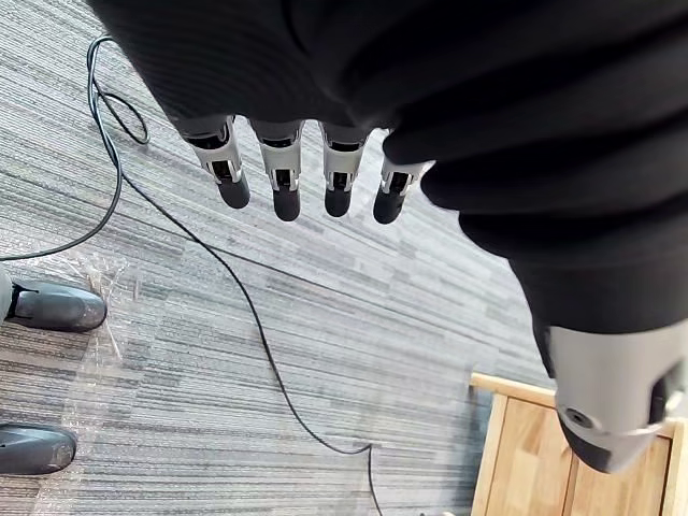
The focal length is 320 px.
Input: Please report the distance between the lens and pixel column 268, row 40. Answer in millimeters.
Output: About 56 millimeters.
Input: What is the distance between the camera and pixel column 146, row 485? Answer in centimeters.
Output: 51.6 centimeters or so.
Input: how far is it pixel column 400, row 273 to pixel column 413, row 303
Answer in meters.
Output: Just about 0.088 meters.
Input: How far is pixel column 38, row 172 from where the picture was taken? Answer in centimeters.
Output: It's roughly 47.7 centimeters from the lens.
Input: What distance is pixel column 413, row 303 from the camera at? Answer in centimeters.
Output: Roughly 83.6 centimeters from the viewpoint.
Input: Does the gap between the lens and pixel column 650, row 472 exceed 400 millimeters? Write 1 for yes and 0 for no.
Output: 1
